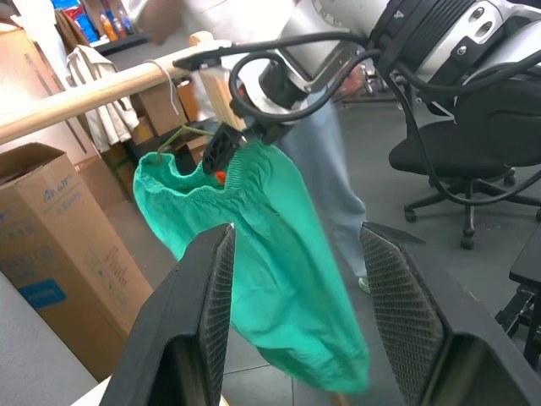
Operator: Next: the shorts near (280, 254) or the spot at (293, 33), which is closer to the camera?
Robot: The spot at (293, 33)
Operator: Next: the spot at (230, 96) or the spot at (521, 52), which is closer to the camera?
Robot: The spot at (521, 52)
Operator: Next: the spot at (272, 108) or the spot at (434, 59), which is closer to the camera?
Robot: The spot at (434, 59)
